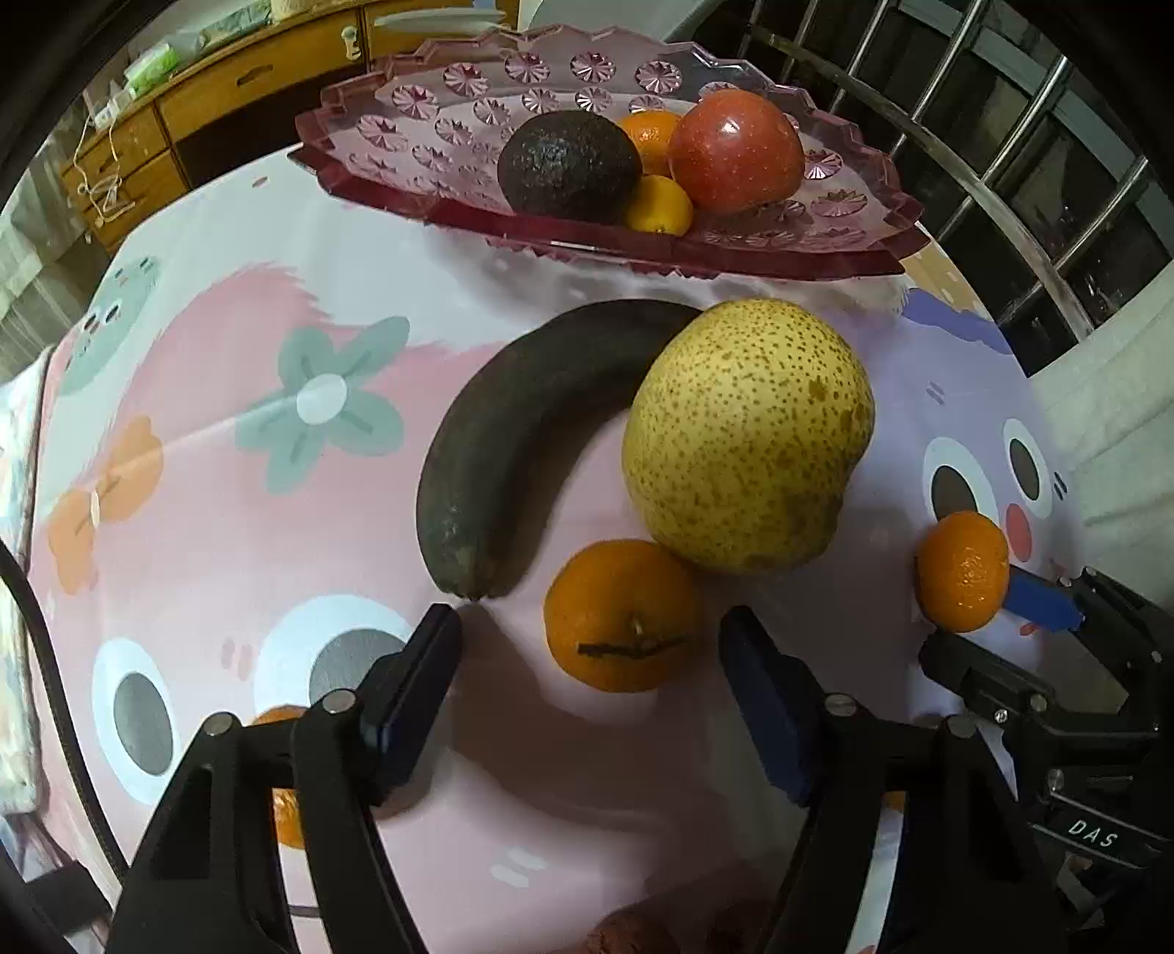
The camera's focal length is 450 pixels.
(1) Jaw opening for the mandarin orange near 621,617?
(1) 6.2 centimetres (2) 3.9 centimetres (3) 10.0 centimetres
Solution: 2
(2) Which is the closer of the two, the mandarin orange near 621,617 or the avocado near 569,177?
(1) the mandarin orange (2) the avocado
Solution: 1
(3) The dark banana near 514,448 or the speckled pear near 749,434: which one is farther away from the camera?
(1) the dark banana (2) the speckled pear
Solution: 1
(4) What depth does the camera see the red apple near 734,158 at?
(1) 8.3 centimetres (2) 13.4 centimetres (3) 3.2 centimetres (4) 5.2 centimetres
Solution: 2
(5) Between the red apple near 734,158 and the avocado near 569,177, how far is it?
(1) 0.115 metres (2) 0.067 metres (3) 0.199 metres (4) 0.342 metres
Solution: 2
